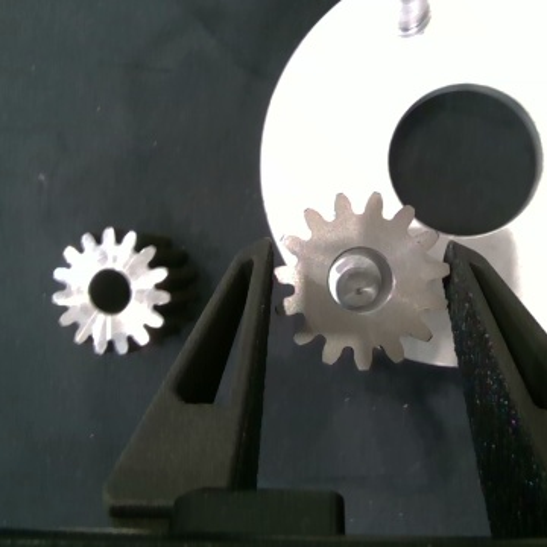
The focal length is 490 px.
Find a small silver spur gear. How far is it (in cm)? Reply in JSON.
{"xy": [111, 295], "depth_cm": 16.7}
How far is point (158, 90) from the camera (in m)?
0.183
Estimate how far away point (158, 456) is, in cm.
6.9
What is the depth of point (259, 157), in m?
0.180
